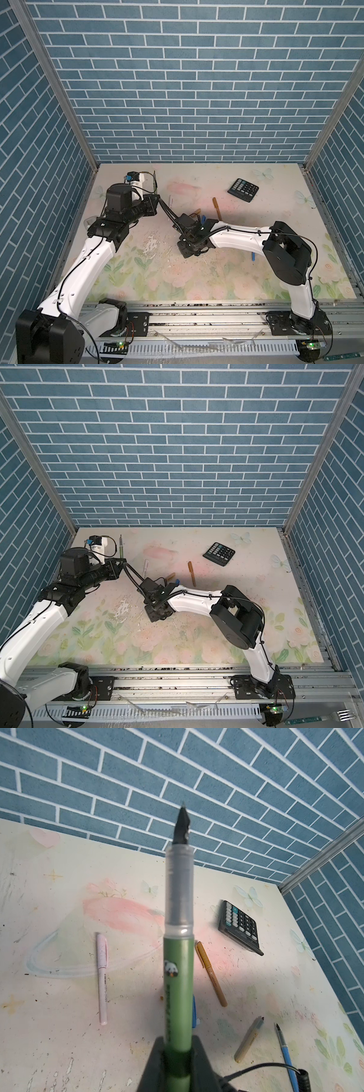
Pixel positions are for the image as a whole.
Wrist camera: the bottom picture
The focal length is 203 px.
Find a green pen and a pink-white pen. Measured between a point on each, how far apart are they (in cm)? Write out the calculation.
Green pen: at (178, 980), depth: about 7.5 cm
Pink-white pen: at (103, 980), depth: about 32.6 cm
Difference across the image: about 13.2 cm
Depth difference = 32.6 - 7.5 = 25.1 cm
Straight-line distance = sqrt(difference across the image^2 + depth difference^2) = sqrt(13.2^2 + 25.1^2) = 28.4 cm
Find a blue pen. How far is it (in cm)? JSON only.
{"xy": [284, 1052], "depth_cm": 43.2}
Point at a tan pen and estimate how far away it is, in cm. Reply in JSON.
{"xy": [248, 1039], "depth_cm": 40.2}
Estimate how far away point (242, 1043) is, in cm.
40.2
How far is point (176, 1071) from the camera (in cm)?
7.9
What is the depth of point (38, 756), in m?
0.333
